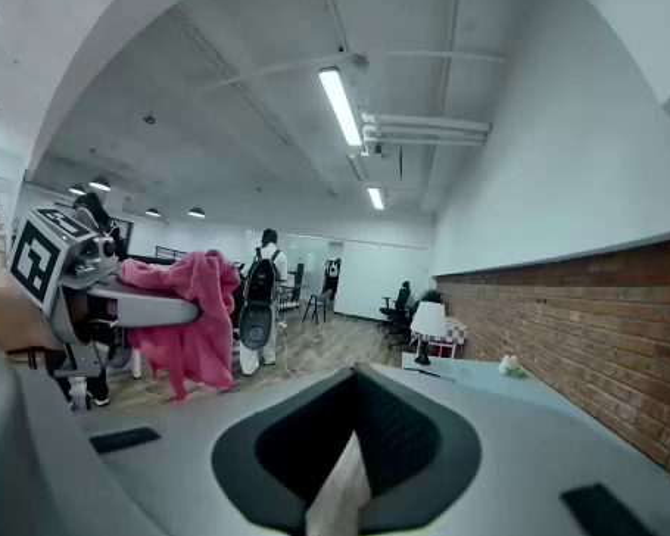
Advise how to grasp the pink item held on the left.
Pinch a fold of the fabric
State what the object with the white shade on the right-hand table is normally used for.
Lighting a room or table
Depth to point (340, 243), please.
555 cm
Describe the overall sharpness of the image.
Slightly soft and grainy
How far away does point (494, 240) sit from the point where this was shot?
152 cm
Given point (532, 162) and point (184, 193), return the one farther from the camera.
Point (184, 193)
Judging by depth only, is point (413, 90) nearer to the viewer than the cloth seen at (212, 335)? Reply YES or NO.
NO
